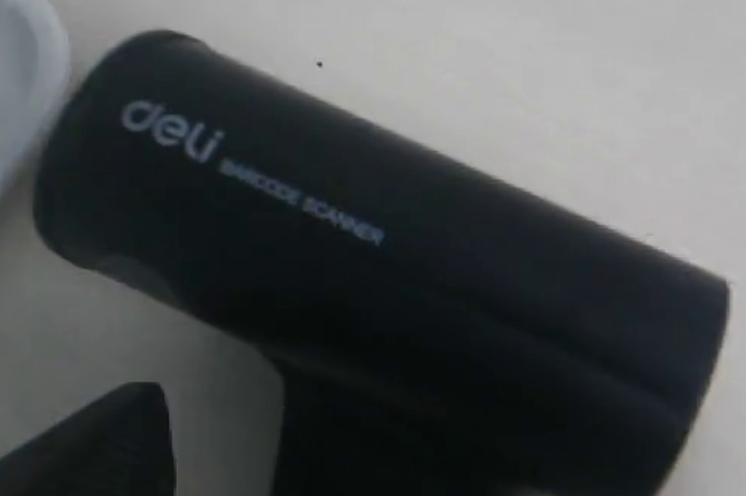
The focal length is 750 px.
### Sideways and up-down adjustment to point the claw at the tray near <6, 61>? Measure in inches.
Left 4.9 in, then up 1.7 in.

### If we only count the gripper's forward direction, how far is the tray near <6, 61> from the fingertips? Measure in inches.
4.4 in.

